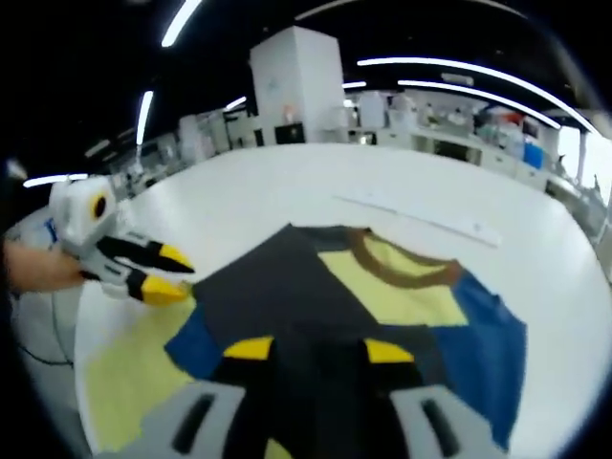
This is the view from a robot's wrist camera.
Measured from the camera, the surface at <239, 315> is 6.5 inches away.
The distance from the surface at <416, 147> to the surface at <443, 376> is 95.7 inches.
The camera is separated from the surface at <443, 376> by 3.8 inches.
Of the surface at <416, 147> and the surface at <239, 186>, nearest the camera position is the surface at <239, 186>.
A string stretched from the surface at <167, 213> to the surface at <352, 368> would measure 22.7 inches.
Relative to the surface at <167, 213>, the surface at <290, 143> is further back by 75.2 inches.
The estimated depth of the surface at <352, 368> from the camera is 4.6 inches.
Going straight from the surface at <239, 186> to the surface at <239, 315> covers 17.3 inches.
